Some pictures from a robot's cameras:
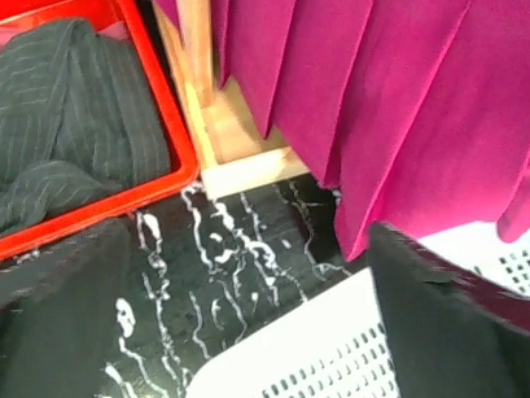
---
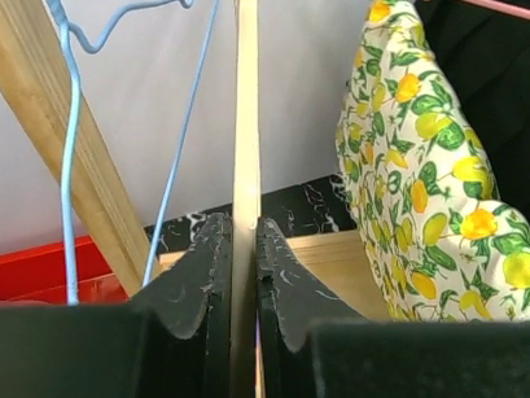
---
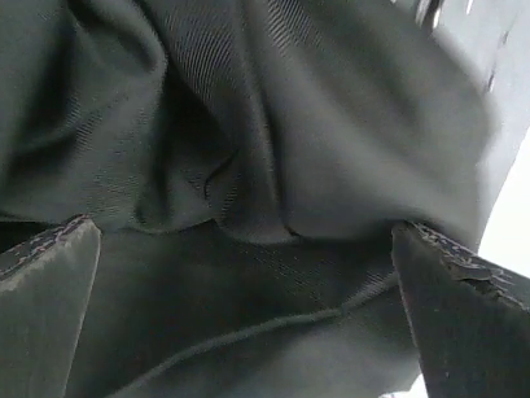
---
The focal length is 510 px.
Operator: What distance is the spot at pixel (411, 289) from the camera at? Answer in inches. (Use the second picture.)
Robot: approx. 15.1 in
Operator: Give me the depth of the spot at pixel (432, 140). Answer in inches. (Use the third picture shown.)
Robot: approx. 5.8 in
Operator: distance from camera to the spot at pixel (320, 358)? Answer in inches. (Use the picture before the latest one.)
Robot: approx. 1.5 in
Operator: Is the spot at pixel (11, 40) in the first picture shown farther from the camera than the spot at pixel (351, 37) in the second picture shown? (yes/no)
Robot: no
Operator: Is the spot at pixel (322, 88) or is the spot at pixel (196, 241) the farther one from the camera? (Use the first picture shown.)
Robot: the spot at pixel (196, 241)
